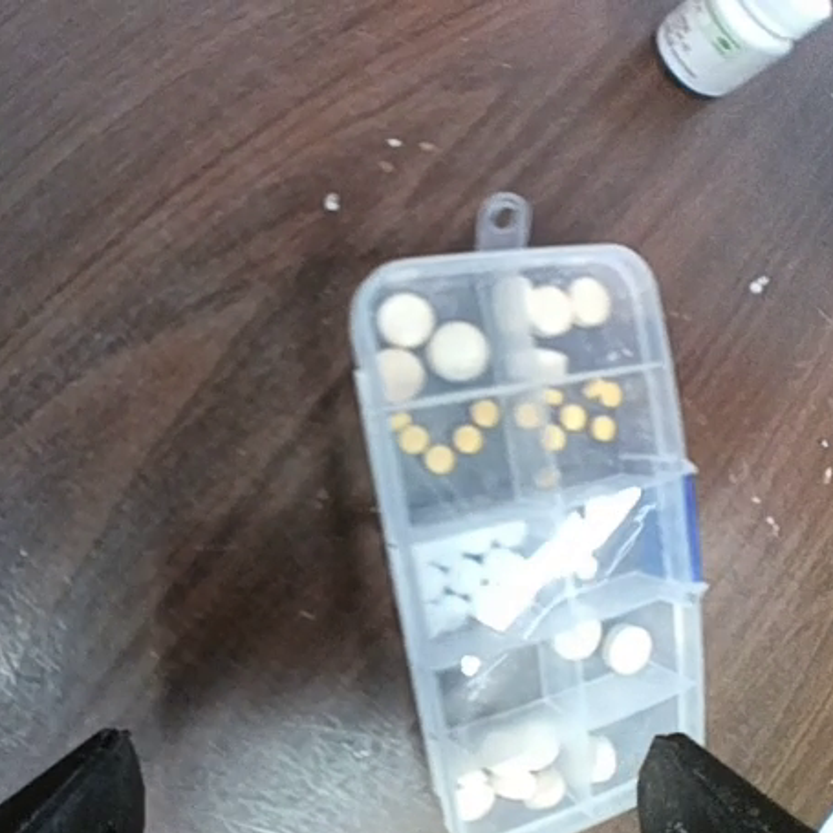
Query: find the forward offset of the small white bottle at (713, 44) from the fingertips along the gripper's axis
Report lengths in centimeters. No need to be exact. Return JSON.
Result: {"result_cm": 10}
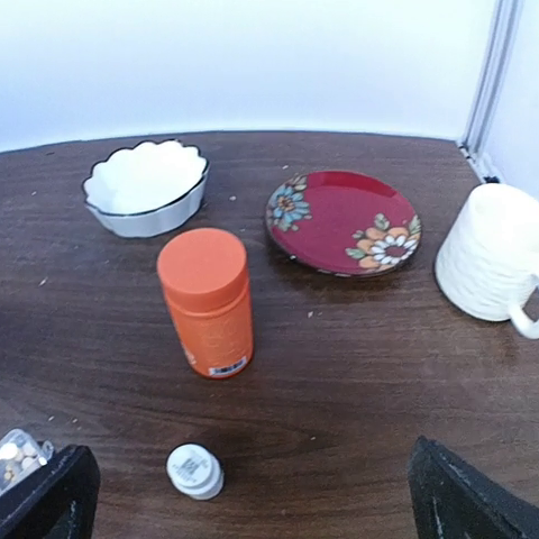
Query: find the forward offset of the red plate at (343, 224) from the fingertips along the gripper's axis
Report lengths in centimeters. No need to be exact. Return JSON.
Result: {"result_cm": 30}
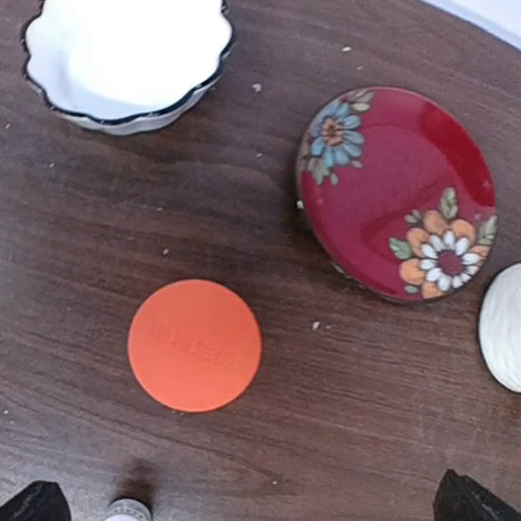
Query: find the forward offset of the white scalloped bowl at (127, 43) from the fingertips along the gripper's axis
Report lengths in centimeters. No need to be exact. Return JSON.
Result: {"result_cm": 26}
